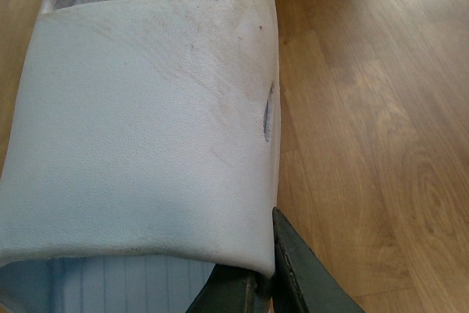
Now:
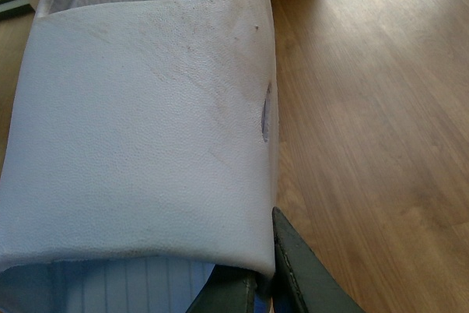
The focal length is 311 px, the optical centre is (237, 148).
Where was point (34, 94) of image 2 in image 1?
moved
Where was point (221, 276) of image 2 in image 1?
on the gripper
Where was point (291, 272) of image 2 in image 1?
on the gripper
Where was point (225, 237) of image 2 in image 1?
moved
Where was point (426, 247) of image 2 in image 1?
[433, 237]
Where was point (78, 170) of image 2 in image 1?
moved
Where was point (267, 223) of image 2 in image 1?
on the gripper
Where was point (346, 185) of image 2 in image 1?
[351, 168]
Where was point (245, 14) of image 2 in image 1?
moved
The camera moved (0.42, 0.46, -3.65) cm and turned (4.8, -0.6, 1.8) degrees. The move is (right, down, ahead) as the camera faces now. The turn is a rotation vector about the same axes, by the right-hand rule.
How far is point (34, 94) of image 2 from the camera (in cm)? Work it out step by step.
Same point in image 1: it moved, so can't triangulate
Depth by eye ≈ 8.3 cm
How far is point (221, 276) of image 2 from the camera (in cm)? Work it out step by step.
Same point in image 1: it moves with the camera, so can't triangulate
Depth by eye ≈ 6.5 cm
